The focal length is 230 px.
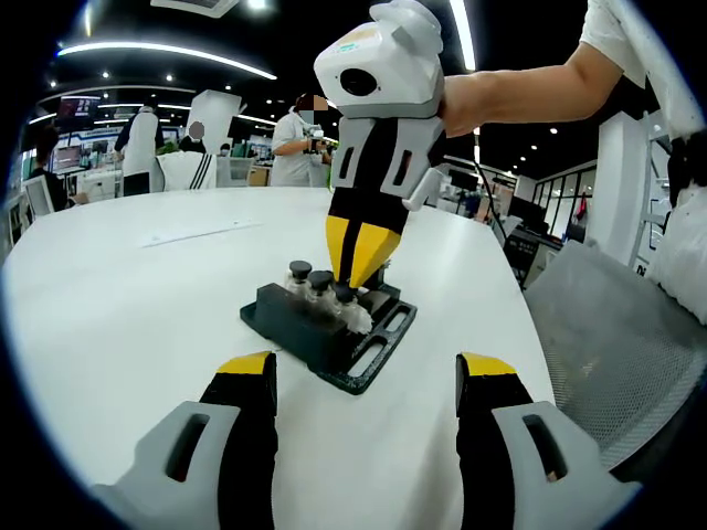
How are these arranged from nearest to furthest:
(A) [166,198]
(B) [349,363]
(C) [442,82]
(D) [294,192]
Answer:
(C) [442,82] < (B) [349,363] < (A) [166,198] < (D) [294,192]

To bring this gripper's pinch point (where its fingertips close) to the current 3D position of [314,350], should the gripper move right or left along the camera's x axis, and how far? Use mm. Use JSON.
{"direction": "left", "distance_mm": 38}

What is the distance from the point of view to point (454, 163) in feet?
18.592

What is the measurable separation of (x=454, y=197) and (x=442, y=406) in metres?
5.993

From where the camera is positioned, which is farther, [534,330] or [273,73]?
[273,73]

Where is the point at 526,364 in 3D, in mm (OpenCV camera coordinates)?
(188, 124, 198)

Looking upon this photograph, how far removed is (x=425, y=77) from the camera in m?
0.102

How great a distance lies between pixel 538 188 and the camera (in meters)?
5.425

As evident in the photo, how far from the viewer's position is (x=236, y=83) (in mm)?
3729

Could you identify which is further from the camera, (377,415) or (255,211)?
(255,211)

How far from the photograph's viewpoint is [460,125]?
0.518ft

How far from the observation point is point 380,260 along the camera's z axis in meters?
0.154

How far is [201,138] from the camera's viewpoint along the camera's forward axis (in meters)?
2.954

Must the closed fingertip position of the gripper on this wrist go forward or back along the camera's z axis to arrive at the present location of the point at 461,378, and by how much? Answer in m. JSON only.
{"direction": "back", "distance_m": 0.023}

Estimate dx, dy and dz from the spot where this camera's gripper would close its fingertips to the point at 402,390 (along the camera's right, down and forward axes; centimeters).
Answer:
(2.8, 4.7, 4.4)

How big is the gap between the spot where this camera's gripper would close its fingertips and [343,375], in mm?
55

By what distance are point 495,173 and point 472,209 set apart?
1545 millimetres

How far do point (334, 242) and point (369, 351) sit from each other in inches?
4.12

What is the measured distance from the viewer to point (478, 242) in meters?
0.851

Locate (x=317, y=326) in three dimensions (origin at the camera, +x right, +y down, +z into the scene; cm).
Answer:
(-3.1, 4.8, 15.3)

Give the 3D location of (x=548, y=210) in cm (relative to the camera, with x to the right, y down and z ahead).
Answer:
(518.7, -129.5, 490.6)

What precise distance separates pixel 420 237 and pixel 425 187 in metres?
0.564

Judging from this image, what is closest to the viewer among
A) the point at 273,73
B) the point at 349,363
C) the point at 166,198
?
the point at 349,363

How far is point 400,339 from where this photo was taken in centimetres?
22.1

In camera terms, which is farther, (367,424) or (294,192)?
(294,192)

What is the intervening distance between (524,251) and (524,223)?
20.17 inches

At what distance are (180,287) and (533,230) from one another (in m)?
3.705
